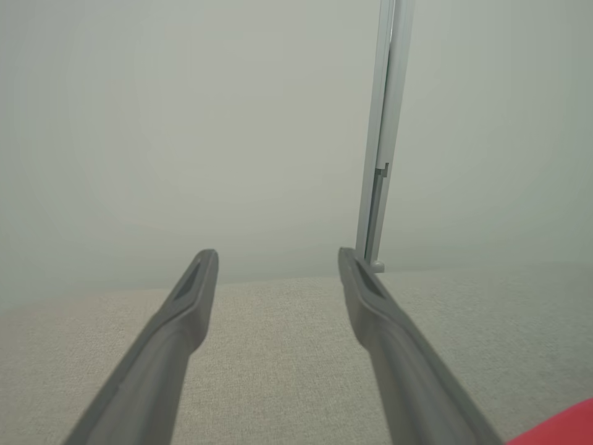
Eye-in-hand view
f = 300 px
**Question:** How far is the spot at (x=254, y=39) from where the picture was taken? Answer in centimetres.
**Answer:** That's 57.2 centimetres.

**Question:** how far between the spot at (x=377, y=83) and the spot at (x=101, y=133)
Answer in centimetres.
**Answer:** Looks like 56.8 centimetres.

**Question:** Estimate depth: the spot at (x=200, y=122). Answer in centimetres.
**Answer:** It's 60.0 centimetres away.

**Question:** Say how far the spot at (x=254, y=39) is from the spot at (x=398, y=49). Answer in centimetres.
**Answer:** approx 30.1 centimetres

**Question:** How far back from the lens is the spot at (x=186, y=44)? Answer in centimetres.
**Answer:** It's 54.8 centimetres away.

